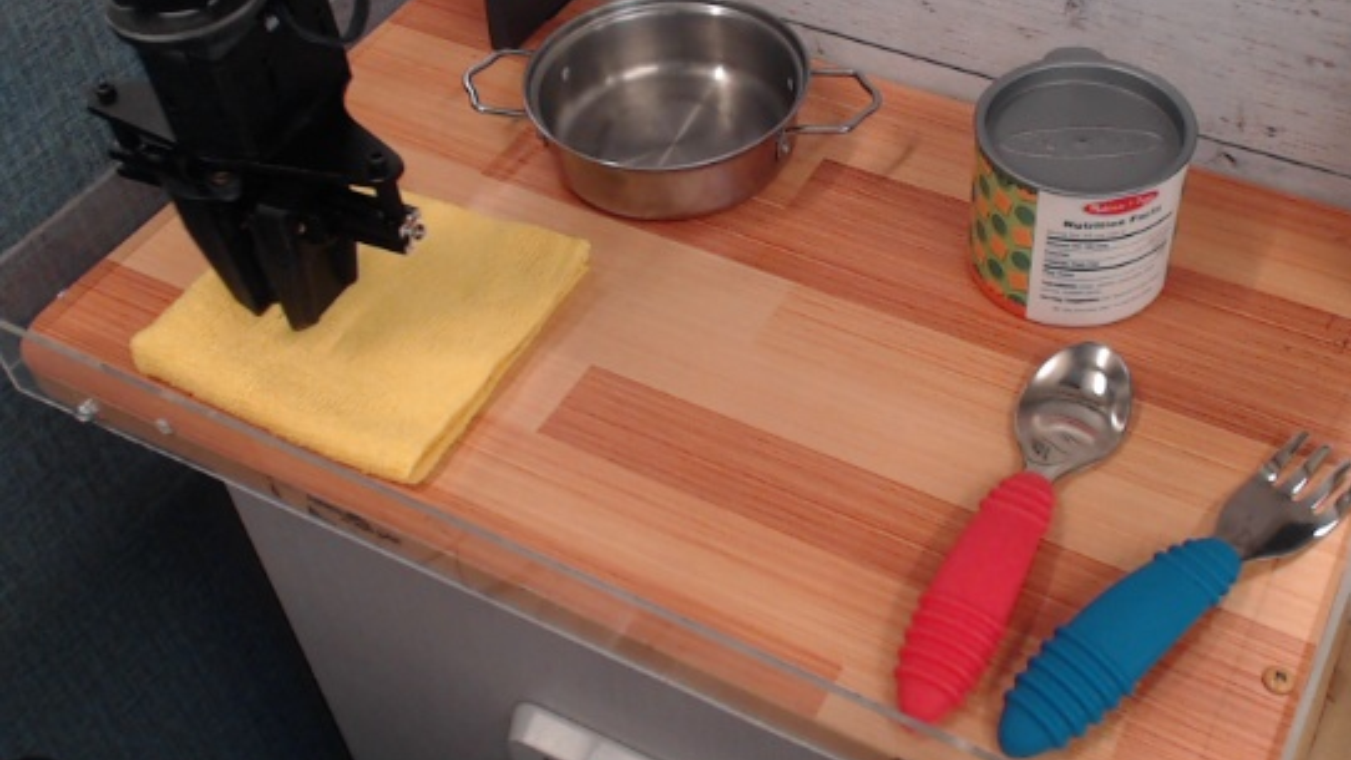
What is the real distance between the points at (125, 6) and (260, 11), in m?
0.032
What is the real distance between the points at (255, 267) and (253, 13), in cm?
9.9
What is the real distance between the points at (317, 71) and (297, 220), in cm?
4.3
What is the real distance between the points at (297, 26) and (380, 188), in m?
0.050
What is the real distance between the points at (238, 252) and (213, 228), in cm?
1.5
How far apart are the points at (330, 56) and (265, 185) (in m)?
0.041
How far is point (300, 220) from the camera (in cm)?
42.3
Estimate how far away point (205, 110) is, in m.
0.405
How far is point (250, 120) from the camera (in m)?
0.406
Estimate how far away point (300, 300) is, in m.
0.450
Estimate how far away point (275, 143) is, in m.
0.418
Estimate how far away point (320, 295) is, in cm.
44.6
